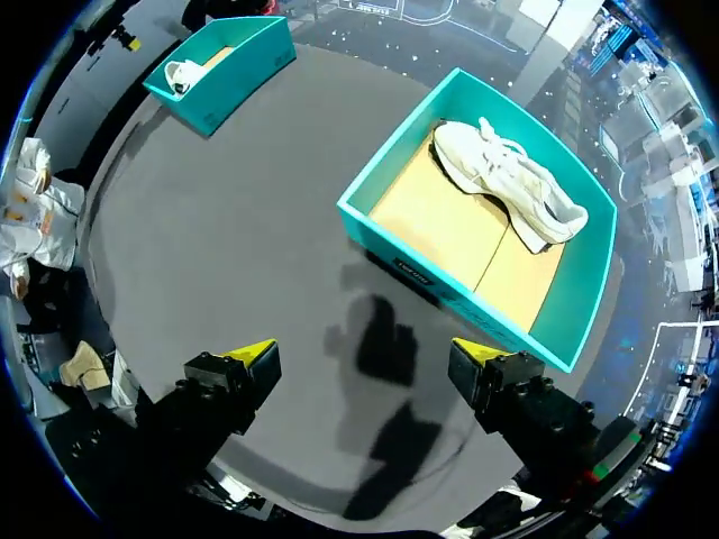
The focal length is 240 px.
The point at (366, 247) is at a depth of 13.4 inches.
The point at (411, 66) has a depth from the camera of 16.5 inches.
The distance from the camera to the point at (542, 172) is 10.7 inches.
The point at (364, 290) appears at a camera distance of 14.1 inches.
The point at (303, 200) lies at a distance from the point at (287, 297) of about 6.3 inches.
